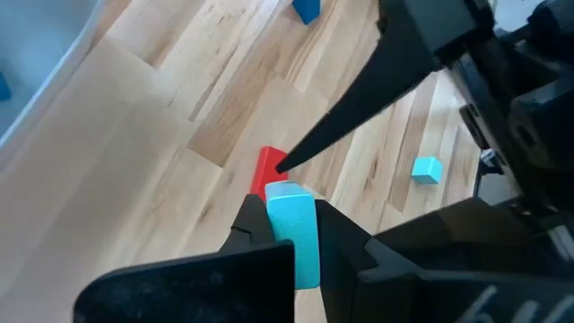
1. Planning a pinch grasp on the light teal block at (427, 167): how wide is it?
[A] 7.0 centimetres [B] 3.9 centimetres
B
